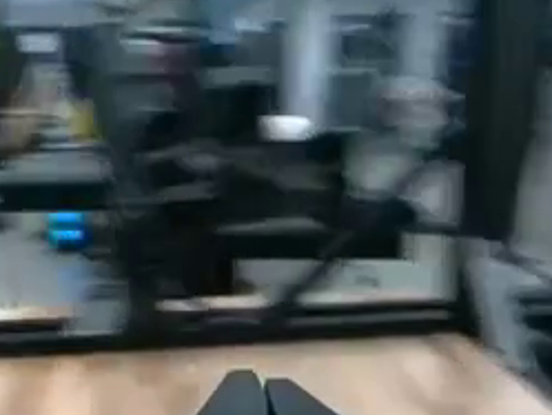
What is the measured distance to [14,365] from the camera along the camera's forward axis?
2.253ft

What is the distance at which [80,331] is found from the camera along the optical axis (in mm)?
714

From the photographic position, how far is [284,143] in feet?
1.849

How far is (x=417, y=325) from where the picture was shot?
0.788 m

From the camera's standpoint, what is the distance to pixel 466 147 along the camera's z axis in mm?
781

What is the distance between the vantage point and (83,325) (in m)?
0.733

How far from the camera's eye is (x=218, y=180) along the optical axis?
572 millimetres

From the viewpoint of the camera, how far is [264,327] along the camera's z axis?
745mm
